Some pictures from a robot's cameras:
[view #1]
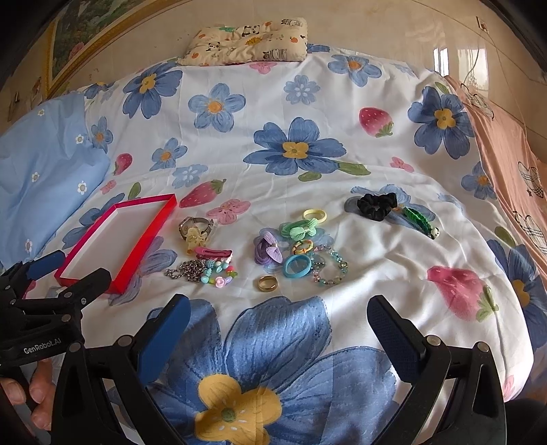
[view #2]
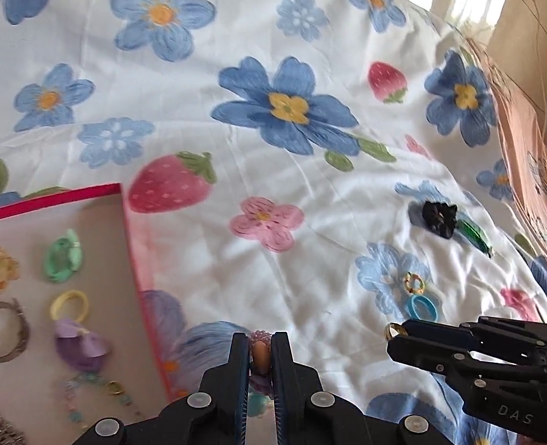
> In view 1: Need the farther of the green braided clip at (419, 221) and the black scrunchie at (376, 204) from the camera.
the black scrunchie
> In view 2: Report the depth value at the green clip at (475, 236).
0.405 m
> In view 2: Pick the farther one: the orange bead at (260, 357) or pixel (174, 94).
pixel (174, 94)
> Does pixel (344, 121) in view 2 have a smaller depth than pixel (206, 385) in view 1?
no
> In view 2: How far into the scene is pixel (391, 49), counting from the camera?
0.598 m
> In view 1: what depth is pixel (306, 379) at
0.140 m
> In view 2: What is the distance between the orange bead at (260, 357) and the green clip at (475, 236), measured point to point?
0.446 m
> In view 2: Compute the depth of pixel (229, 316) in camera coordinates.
0.240 m
